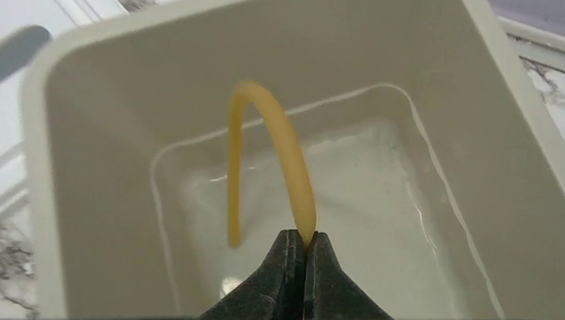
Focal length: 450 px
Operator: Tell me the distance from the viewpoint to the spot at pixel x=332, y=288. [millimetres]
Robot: Approximately 91 mm
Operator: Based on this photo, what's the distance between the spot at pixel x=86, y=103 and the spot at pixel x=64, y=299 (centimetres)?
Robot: Approximately 10.1 cm
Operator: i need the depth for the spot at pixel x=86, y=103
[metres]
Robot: Approximately 0.232 m
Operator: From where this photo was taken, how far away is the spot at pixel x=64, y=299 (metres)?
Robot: Approximately 0.174 m
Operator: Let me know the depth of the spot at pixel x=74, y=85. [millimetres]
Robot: Approximately 224 mm
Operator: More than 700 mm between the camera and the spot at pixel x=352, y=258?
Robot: No
